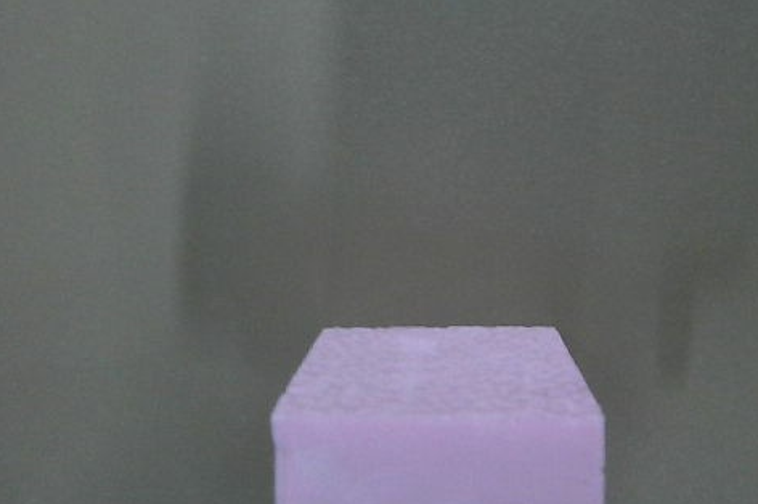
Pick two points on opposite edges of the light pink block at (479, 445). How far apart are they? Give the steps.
Physical size ≈ 5.8 cm
Edges: (277, 445), (603, 445)
Size in the image = 603 - 277 = 326 px
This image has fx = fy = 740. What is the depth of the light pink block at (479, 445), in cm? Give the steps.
Distance = focal length × physical size / size in the image = 740 × 5.8 / 326 = 13.2 cm
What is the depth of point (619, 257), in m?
0.19
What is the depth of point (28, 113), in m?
0.19
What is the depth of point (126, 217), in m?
0.19
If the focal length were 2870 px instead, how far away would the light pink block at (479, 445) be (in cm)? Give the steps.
Distance = focal length × physical size / size in the image = 2870 × 5.8 / 326 = 51.1 cm
